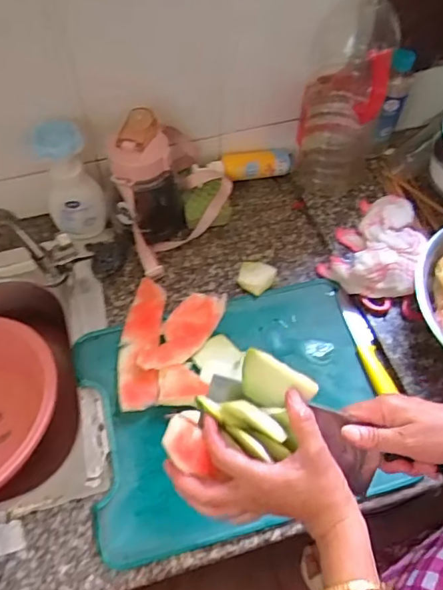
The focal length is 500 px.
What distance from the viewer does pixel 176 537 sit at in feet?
1.82

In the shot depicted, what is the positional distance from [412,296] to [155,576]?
46.6 cm

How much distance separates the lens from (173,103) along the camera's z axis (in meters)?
0.72

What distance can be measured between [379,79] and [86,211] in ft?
1.42

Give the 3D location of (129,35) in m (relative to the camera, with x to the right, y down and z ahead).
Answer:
(-0.112, -0.315, 0.595)

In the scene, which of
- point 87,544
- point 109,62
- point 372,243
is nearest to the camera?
point 87,544

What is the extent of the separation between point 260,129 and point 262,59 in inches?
4.69

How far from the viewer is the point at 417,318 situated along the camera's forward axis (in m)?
0.68

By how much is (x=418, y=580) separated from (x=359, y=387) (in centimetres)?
23.8

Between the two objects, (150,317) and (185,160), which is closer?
(150,317)

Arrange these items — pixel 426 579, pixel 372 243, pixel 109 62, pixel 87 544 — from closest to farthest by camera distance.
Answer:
1. pixel 426 579
2. pixel 87 544
3. pixel 109 62
4. pixel 372 243

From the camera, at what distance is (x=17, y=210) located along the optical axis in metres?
0.77

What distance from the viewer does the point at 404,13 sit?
0.70m

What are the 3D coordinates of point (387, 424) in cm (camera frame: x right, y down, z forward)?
(14.9, 11.6, 45.7)

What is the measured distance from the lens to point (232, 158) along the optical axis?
78.1cm

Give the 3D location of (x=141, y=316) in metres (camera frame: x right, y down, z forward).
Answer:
(-0.110, 0.029, 0.680)

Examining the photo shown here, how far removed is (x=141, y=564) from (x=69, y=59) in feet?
1.96

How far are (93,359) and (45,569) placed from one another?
0.24m

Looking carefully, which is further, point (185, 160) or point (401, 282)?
point (185, 160)

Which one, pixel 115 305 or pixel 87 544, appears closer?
pixel 87 544

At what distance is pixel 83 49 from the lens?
0.60 metres

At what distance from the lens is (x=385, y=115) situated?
0.74m

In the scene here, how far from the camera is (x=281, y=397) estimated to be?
1.531 feet
